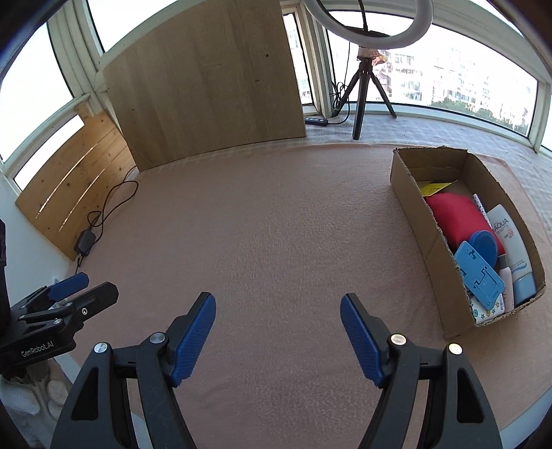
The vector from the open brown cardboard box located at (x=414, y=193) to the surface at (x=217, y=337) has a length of 29.1 centimetres.
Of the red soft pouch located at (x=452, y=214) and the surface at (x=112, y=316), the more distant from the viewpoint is the surface at (x=112, y=316).
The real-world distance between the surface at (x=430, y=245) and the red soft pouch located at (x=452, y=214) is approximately 5.3 centimetres.
